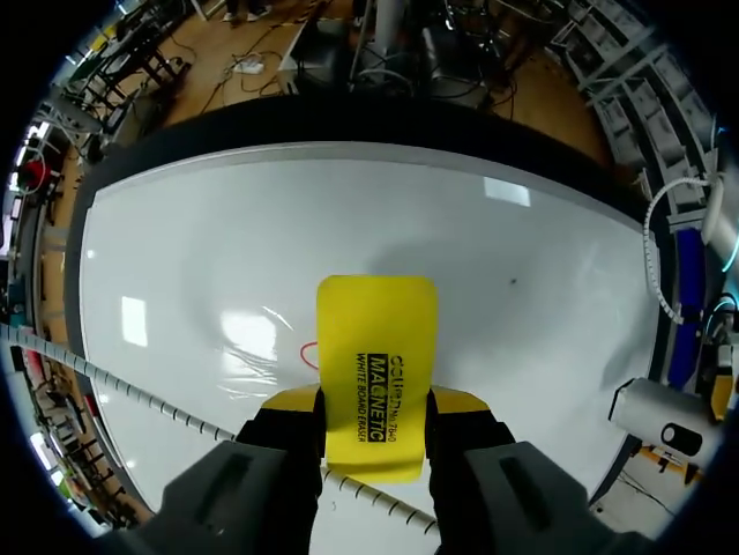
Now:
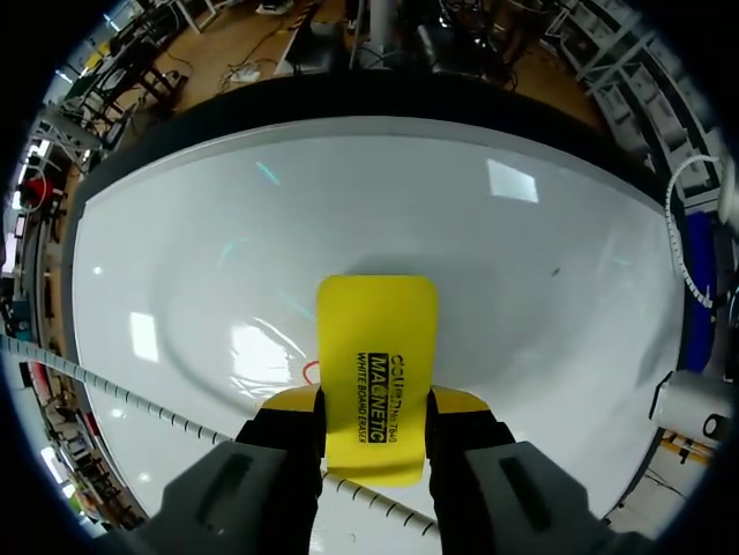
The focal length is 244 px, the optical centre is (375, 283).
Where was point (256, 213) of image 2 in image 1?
[266, 222]
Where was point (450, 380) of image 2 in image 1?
hidden
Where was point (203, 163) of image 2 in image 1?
[218, 172]
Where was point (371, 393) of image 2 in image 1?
moved
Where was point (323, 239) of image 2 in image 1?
[321, 247]
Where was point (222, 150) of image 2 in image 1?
[235, 162]
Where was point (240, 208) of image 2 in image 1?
[252, 216]
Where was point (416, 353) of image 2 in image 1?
moved
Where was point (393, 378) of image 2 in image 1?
moved
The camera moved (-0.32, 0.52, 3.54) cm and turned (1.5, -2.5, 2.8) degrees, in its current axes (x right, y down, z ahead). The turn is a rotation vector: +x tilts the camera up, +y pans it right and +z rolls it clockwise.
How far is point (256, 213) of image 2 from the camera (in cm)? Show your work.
Same point in image 1: (266, 222)
Lens distortion: too large to triangulate
Depth by eye ≈ 12.5 cm
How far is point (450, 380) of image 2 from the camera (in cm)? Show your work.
Same point in image 1: hidden, so can't triangulate
Depth by eye ≈ 12.3 cm
